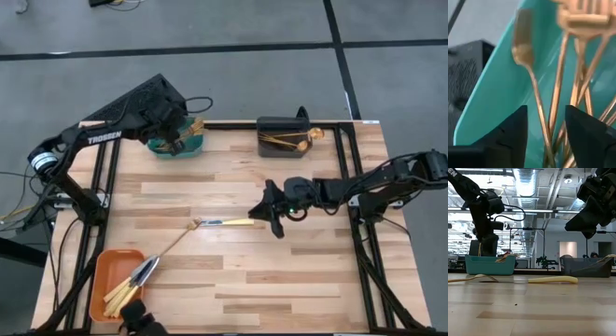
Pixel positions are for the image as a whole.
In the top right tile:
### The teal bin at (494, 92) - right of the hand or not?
no

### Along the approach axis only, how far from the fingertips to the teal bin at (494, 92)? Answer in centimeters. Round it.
approx. 6cm

